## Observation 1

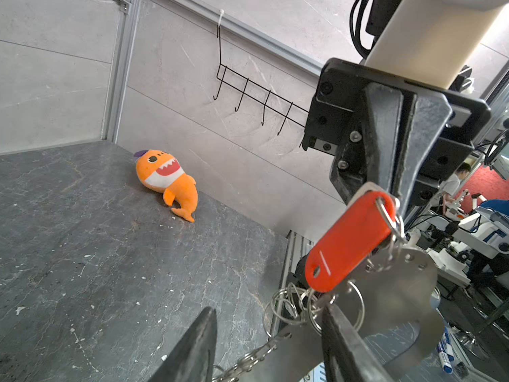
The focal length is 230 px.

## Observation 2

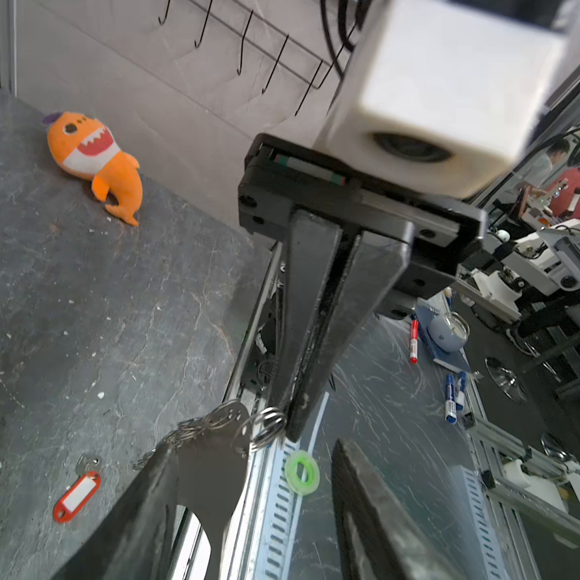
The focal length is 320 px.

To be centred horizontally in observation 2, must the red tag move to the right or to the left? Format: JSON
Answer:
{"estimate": "right"}
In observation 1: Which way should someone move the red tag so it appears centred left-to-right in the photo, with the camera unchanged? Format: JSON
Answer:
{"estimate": "left"}
